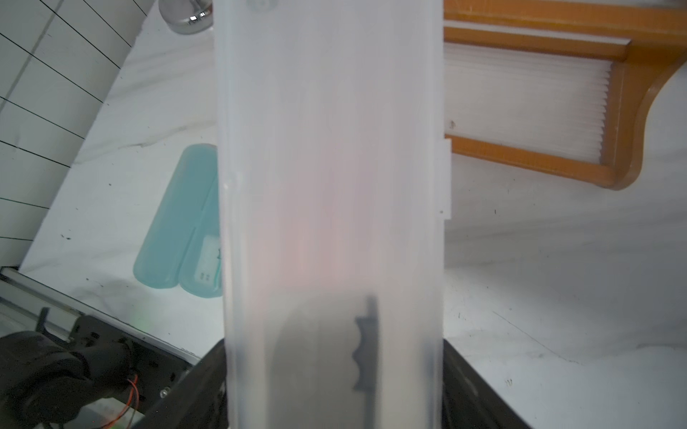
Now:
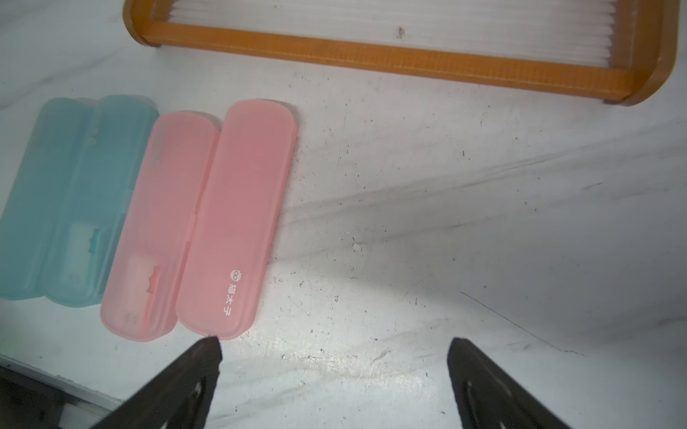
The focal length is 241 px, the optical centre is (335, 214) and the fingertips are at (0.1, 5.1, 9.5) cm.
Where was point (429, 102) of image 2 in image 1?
[471, 173]
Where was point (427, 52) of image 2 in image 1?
[471, 140]
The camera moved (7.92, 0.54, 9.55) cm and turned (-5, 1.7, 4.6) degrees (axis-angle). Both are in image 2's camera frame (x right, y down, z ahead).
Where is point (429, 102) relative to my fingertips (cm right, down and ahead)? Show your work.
In image 1: (471, 173)
Lens distortion: small, but non-square pixels can throw off triangulation
Estimated depth ~ 23.3 cm
Right of the camera ~ 9.1 cm
Down from the camera ~ -10.2 cm
Offset = (right, down, depth) - fingertips = (9.1, -10.2, 23.3) - (0.1, 5.1, 9.5) = (9.0, -15.3, 13.8) cm
Would closing now pinch that exact spot? no
